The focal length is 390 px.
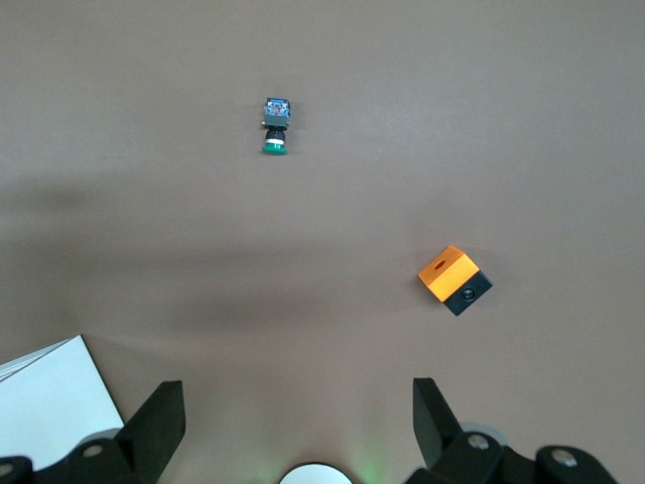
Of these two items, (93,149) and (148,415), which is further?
(93,149)

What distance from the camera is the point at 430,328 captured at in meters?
0.655

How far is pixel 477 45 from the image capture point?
1.883 ft

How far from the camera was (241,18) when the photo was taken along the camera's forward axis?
22.86 inches

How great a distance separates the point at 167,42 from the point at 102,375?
22.57 inches

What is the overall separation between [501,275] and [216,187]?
0.485m

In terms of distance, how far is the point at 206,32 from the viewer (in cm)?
58.6

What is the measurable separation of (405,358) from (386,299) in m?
0.110

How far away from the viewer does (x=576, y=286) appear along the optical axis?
632 mm

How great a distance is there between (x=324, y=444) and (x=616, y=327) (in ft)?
1.766

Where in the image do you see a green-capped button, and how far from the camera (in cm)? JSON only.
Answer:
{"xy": [274, 126], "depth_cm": 58.4}

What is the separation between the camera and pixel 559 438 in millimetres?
681

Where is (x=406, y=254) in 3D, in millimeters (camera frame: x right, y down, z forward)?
(133, 18, 634)

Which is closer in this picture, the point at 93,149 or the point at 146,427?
the point at 146,427

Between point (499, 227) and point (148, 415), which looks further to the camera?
point (499, 227)

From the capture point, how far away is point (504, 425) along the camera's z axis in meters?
0.681

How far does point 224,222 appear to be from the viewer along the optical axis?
63.6 centimetres

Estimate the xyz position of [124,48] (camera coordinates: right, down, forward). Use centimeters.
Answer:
(-30.8, -29.9, 59.4)

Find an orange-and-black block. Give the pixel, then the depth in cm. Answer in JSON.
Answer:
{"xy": [454, 280], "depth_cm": 56.2}
